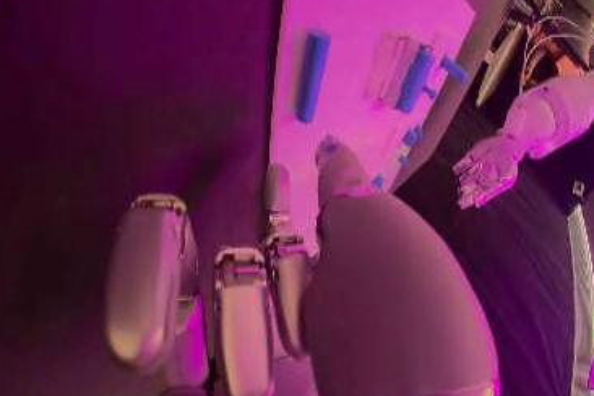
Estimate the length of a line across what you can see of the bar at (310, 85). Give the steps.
True size: about 4.7 cm
Edges: (304, 122), (320, 33)
Size in the image = sqrt((320 - 304)^2 + (122 - 33)^2) = 90 px
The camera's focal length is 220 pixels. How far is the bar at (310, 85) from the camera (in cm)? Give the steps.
Depth = focal length * true size / size in the image = 220 * 4.7 / 90 = 11.5 cm
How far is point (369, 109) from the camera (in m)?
0.22
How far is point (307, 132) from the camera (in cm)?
17.3
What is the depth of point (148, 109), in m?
0.08
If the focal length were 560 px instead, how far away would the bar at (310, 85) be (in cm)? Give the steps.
Depth = focal length * true size / size in the image = 560 * 4.7 / 90 = 29.2 cm
